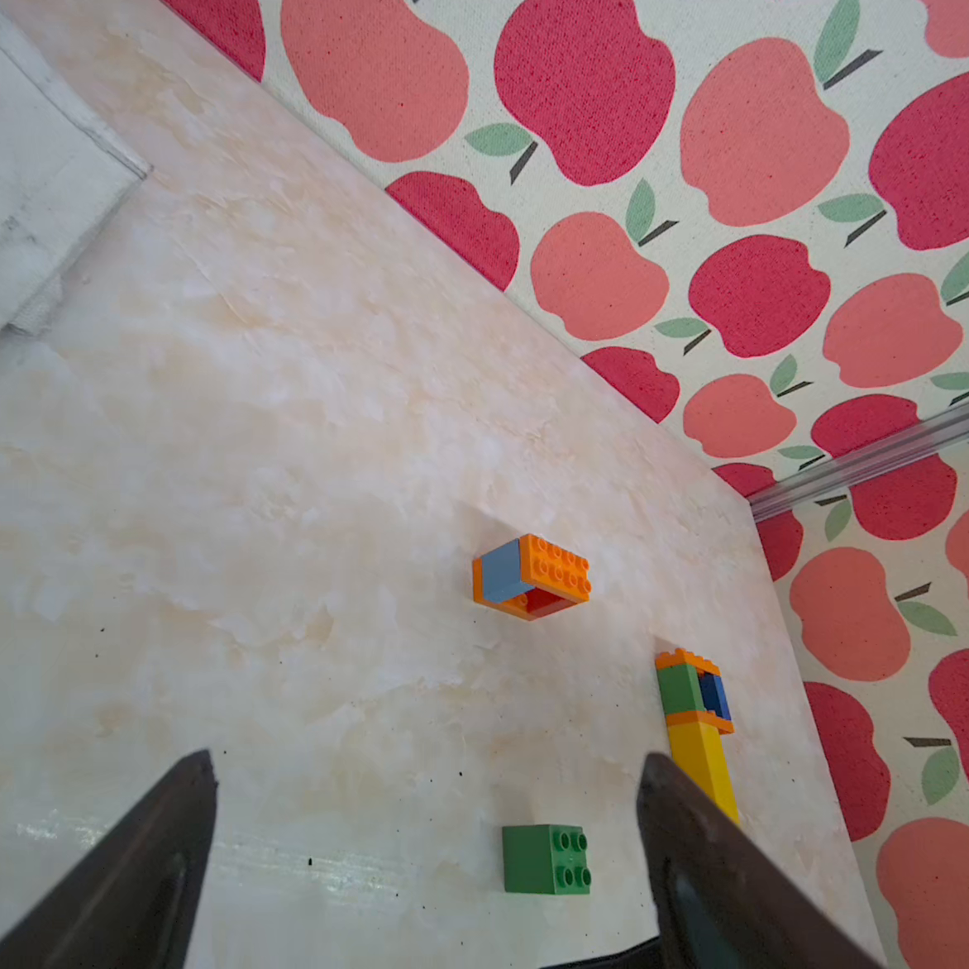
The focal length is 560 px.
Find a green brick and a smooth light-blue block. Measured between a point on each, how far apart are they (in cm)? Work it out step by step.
Green brick: pixel (545, 850), depth ≈ 32.3 cm
Smooth light-blue block: pixel (500, 564), depth ≈ 40.6 cm
Offset in the image plane ≈ 14.3 cm
Depth offset = 40.6 − 32.3 = 8.3 cm
Straight-line distance = √(offset in the image plane² + depth offset²) = √(14.3² + 8.3²) = 16.5 cm
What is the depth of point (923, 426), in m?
0.819
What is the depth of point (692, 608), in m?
0.641
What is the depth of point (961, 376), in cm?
75.6
